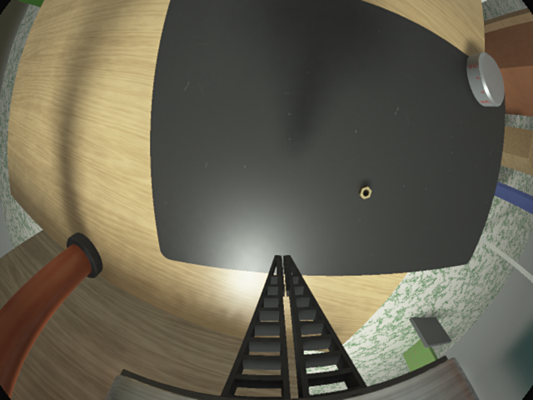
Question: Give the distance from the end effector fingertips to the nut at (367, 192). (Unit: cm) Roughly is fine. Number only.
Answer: 13

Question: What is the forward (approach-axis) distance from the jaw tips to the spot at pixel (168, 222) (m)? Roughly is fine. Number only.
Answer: 0.08

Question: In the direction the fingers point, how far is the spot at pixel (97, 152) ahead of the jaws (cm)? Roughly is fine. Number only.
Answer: 8

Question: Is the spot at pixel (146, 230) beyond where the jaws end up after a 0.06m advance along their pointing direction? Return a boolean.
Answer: True

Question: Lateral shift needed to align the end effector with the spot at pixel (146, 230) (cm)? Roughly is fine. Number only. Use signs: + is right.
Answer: -18

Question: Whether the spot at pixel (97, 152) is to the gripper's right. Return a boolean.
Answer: False

